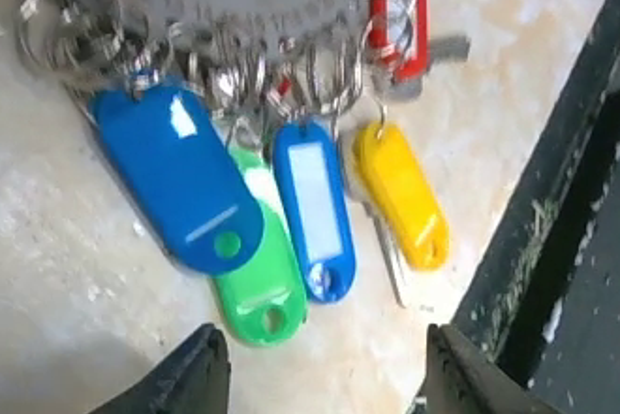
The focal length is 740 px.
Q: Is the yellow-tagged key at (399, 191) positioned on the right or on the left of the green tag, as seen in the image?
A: right
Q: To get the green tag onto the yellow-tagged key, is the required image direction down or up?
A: up
